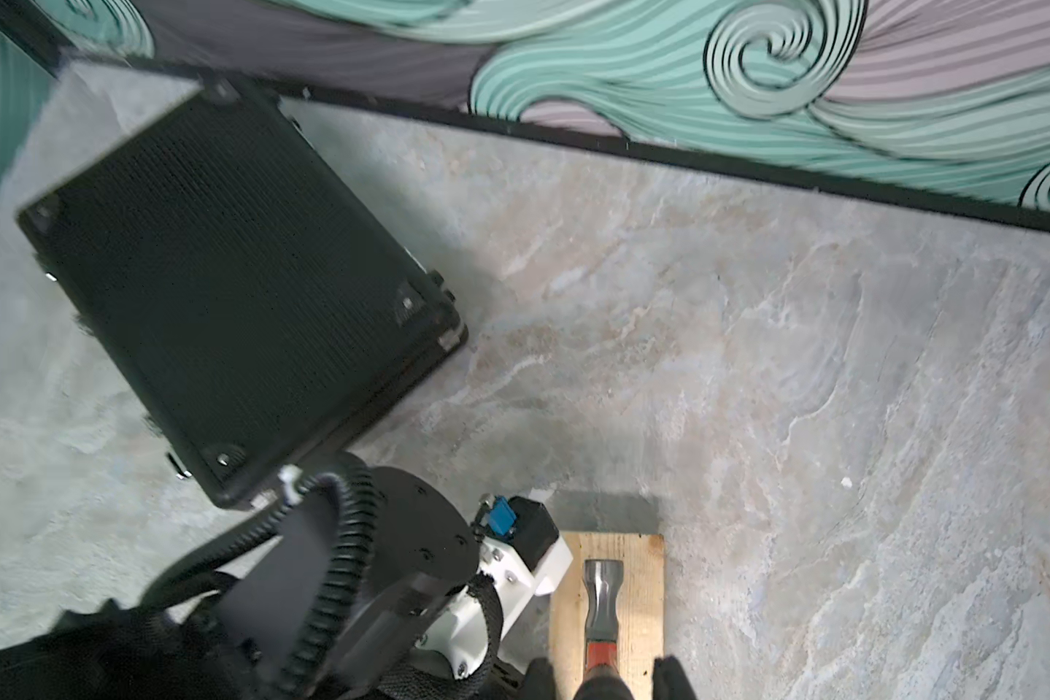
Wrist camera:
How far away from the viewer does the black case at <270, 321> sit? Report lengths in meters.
Estimated at 0.366 meters.

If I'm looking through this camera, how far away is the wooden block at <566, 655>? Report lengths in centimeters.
I'd estimate 32.1 centimeters.

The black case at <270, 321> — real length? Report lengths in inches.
around 11.9 inches

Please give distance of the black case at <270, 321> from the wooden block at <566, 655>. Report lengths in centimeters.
It's about 31.1 centimeters.

